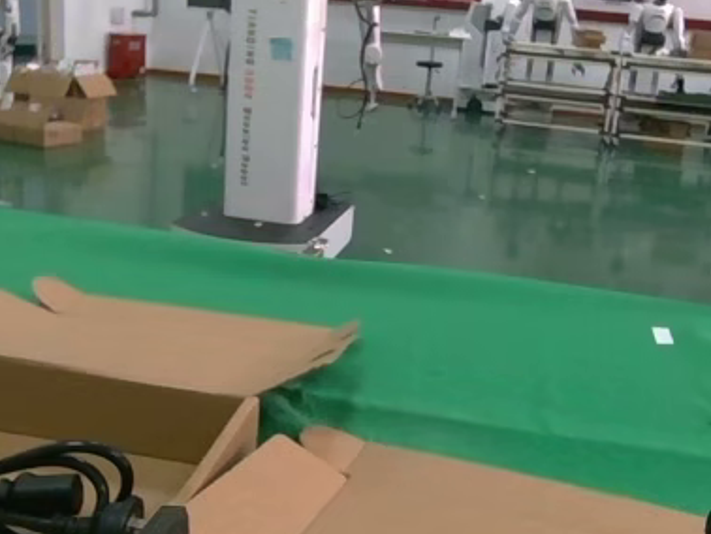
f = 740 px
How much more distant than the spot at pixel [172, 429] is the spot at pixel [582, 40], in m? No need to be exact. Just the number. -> 5.5
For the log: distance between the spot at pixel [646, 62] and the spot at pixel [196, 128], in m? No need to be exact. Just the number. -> 3.5
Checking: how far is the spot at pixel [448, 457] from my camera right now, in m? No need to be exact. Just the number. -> 0.5
